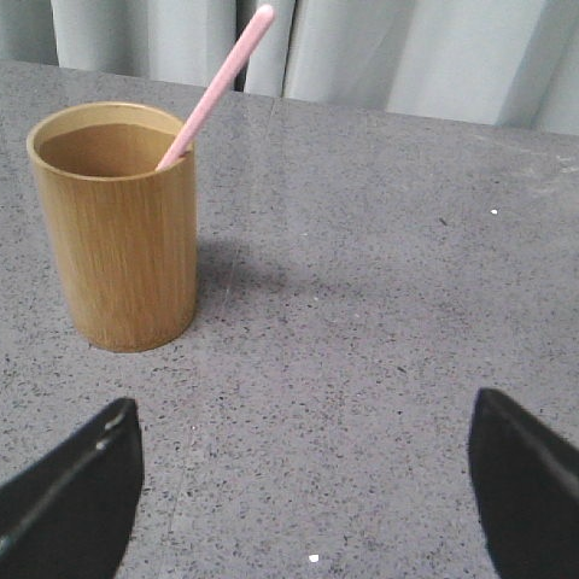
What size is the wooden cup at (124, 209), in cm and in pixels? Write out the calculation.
Real span ≈ 14.6 cm
Edges: (98, 103), (159, 345)
Span in the image = sqrt((159 - 98)^2 + (345 - 103)^2) = 250 px
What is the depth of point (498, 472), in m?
0.10
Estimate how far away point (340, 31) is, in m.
0.61
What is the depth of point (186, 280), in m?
0.36
